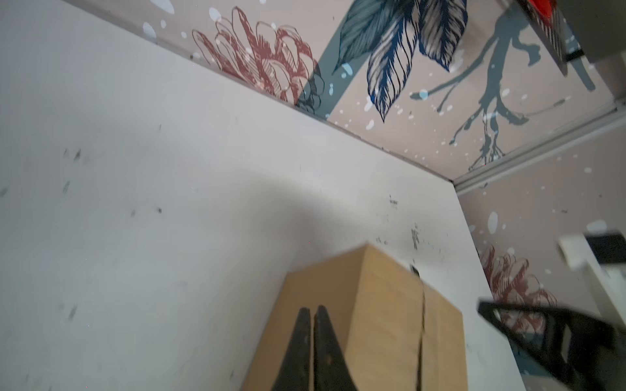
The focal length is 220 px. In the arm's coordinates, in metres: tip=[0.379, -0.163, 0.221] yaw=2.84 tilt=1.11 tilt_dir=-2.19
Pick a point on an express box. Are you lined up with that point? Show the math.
Express box: at (390, 322)
Going straight down, the gripper lands at: (210, 329)
Offset right in the picture: about 0.098 m
Offset up in the picture: about 0.001 m
Picture right, in the arm's axes = (cos(yaw), sin(yaw)) = (cos(2.84), sin(2.84)) = (-0.955, 0.297)
Picture up, in the arm's axes = (-sin(yaw), cos(yaw)) = (-0.297, -0.955)
Move = offset right * picture right + offset up * picture up = 0.098 * (-0.955, 0.297) + 0.001 * (-0.297, -0.955) = (-0.094, 0.028) m
Goal = tip + move = (0.379, -0.163) + (-0.094, 0.028) = (0.285, -0.135) m
Distance to move = sqrt((-0.094)^2 + 0.028^2) = 0.098 m
Lined up (within 0.02 m)? 0.098 >= 0.02, so no
